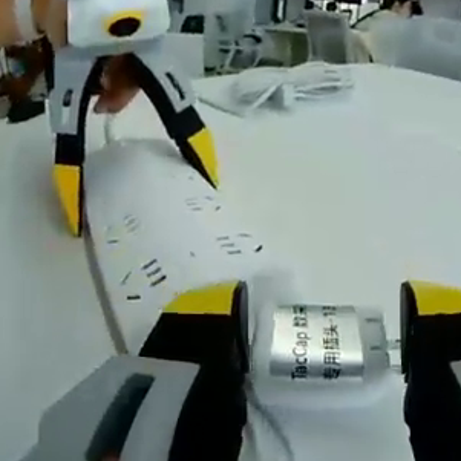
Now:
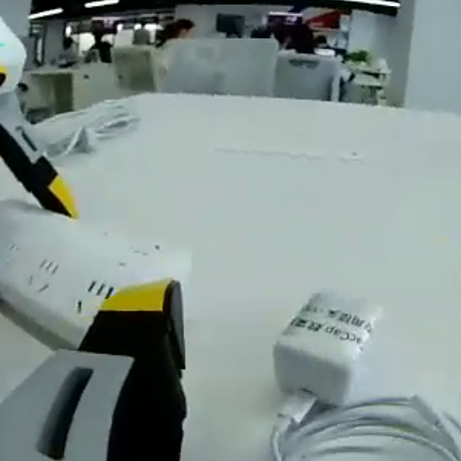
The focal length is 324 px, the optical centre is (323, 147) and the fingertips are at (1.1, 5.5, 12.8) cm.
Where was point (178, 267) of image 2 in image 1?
[252, 268]
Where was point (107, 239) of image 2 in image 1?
[192, 218]
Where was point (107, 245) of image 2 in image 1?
[187, 226]
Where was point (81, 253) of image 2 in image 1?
[158, 224]
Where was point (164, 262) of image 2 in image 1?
[237, 264]
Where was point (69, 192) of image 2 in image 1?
[214, 149]
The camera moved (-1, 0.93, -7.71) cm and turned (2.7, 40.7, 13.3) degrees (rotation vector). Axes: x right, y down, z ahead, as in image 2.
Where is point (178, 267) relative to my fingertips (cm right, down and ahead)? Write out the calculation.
Same point in image 1: (252, 268)
Lens distortion: too large to triangulate
Estimated depth ~ 17.1 cm
Right of the camera ~ -8.7 cm
Down from the camera ~ 7.2 cm
Offset = (right, down, depth) - fingertips = (-8.7, 7.2, 17.1) - (1.1, 5.5, 12.8) = (-9.8, 1.7, 4.3) cm
If I closed now, would that point be between the fingertips? no
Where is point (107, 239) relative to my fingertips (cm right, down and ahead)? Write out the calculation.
Same point in image 1: (192, 218)
Lens distortion: too large to triangulate
Estimated depth ~ 16.7 cm
Right of the camera ~ -13.8 cm
Down from the camera ~ 5.9 cm
Offset = (right, down, depth) - fingertips = (-13.8, 5.9, 16.7) - (1.1, 5.5, 12.8) = (-14.9, 0.4, 3.9) cm
If I closed now, would that point be between the fingertips? no
